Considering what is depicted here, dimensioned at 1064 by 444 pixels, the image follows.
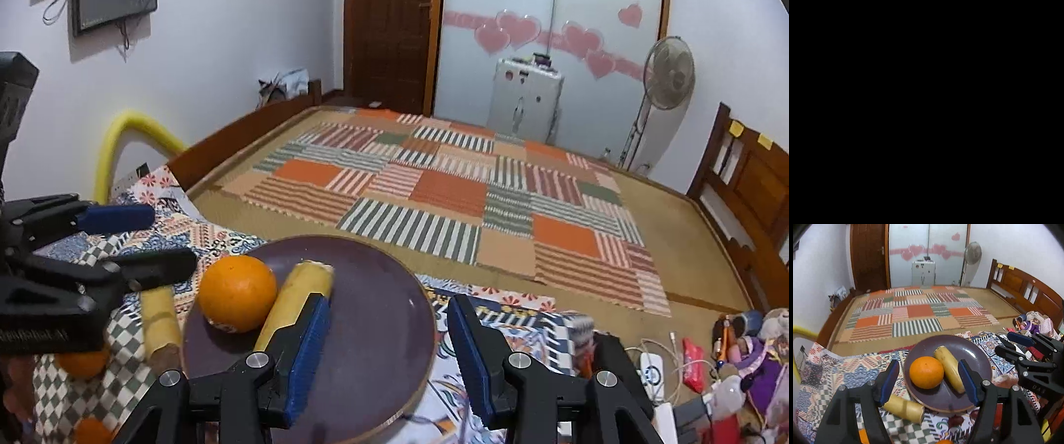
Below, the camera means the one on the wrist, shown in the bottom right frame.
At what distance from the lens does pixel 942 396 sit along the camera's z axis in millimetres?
184

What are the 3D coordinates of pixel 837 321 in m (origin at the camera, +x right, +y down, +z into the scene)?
(-0.737, -0.099, 0.635)

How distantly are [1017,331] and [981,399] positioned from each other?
0.925m

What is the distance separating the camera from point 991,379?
18.9 cm

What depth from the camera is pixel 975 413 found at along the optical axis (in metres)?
0.148

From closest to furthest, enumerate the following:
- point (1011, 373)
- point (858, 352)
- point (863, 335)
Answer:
point (1011, 373) → point (858, 352) → point (863, 335)

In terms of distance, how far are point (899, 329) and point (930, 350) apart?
398mm

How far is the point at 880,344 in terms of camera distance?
1.739ft

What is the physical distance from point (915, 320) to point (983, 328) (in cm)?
46.7

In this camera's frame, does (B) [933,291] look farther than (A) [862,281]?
No

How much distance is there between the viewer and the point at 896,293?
40.07 inches

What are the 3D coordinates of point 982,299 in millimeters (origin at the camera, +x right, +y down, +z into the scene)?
(605, -383, 1055)

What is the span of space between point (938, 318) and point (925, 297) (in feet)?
1.127

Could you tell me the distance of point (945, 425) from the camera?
14.4 cm

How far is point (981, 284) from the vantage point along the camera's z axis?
1602mm

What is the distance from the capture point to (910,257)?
154.8cm

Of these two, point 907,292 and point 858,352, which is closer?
point 858,352

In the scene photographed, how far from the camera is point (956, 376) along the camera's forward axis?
184 millimetres

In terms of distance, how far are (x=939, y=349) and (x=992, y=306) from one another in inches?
39.94

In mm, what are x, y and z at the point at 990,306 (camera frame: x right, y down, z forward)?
(624, -276, 939)

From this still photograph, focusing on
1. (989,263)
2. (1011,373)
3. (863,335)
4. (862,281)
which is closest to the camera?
(1011,373)

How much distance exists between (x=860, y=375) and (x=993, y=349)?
37.8cm

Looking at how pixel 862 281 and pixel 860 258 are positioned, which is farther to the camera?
pixel 862 281
